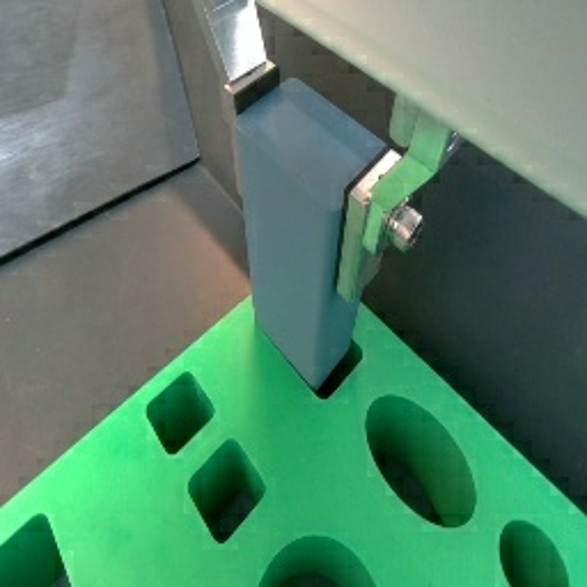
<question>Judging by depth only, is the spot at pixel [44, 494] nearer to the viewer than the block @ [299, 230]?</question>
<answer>nope</answer>
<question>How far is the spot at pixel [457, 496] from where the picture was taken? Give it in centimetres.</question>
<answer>approx. 17.8 centimetres</answer>
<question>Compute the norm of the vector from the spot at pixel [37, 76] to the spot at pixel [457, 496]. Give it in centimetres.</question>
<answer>approx. 40.4 centimetres</answer>
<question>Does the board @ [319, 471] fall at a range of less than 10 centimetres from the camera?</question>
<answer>nope</answer>
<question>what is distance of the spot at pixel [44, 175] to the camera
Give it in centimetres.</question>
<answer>approx. 31.4 centimetres</answer>
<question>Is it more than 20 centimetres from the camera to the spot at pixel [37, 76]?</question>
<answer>yep</answer>
